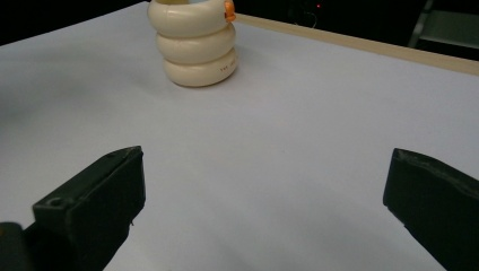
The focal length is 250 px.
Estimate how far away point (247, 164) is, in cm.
22.1
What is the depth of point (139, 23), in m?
0.539
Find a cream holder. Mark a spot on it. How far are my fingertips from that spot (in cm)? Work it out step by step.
Where the fingertips would meet: pixel (258, 149), depth ~ 11.2 cm
Cream holder: pixel (194, 47), depth ~ 28.3 cm
Forward = object depth - fingertip depth = 28.3 - 11.2 = 17.1 cm
Right of the fingertips ~ -6.0 cm
Down from the fingertips ~ -10.8 cm
Distance = sqrt(forward**2 + right**2 + down**2) = sqrt(17.1**2 + (-6.0)**2 + (-10.8)**2) = 21.1 cm
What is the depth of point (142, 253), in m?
0.170
